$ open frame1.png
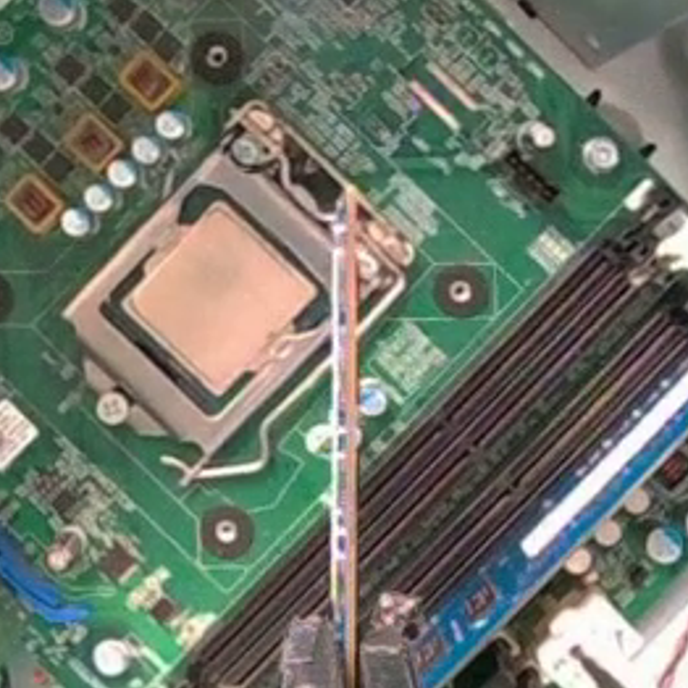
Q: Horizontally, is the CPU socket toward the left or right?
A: left
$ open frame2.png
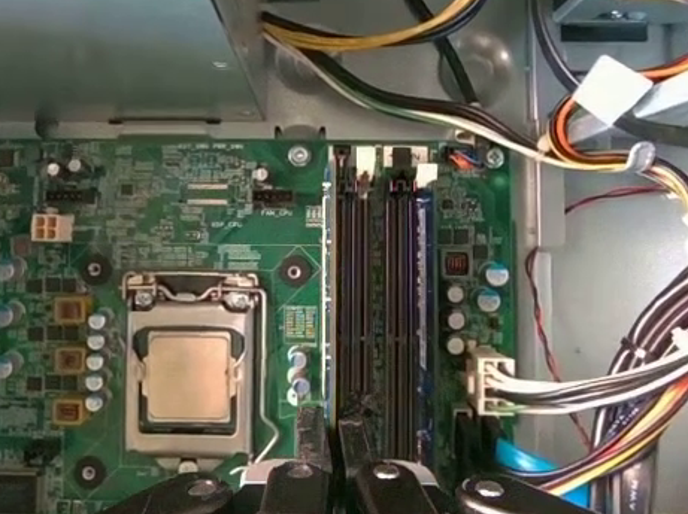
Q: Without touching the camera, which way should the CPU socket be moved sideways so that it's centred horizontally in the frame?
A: right
